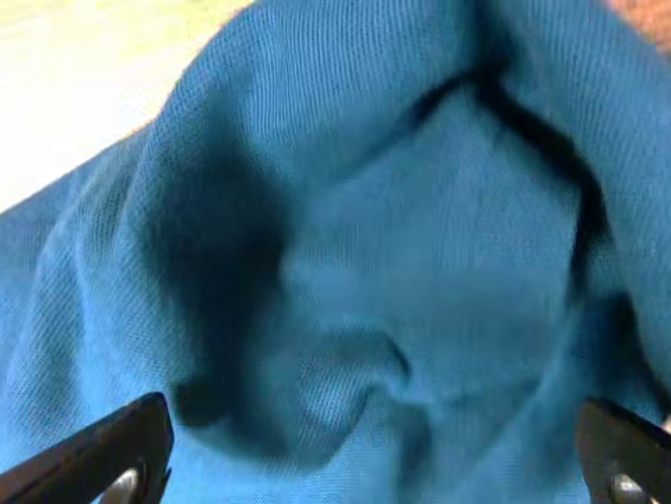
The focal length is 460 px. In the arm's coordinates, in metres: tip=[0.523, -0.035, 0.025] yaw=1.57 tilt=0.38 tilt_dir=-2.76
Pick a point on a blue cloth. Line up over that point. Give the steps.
Blue cloth: at (453, 217)
Spot straight below the gripper: (391, 389)
Offset right in the image ≈ 0.014 m
Offset up in the image ≈ 0.042 m
Image right, in the arm's axes = (cos(yaw), sin(yaw)) = (cos(1.57), sin(1.57)) = (0.001, 1.000)
Image up, in the arm's axes = (-sin(yaw), cos(yaw)) = (-1.000, 0.001)
Move = offset right · image right + offset up · image up = 0.014 · (0.001, 1.000) + 0.042 · (-1.000, 0.001) = (-0.042, 0.014) m
Target = tip + move = (0.523, -0.035) + (-0.042, 0.014) = (0.481, -0.021) m
Distance to move = √((-0.042)² + 0.014²) = 0.044 m
Lined up to begin with (within 0.02 m)? 0.044 ≥ 0.02, so no
